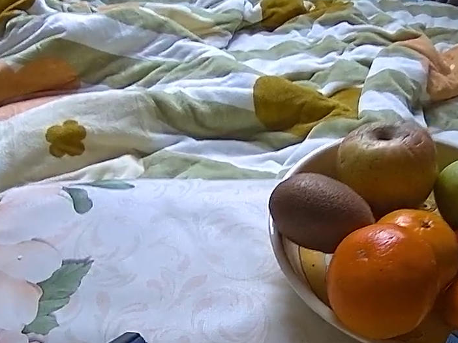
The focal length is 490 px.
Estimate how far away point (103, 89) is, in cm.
77.1
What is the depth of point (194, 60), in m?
0.80
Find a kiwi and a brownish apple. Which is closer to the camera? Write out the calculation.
Kiwi: pixel (315, 210), depth ≈ 26.3 cm
Brownish apple: pixel (387, 164), depth ≈ 30.3 cm
Comparison: 26.3 < 30.3
Answer: kiwi
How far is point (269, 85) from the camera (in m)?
0.72
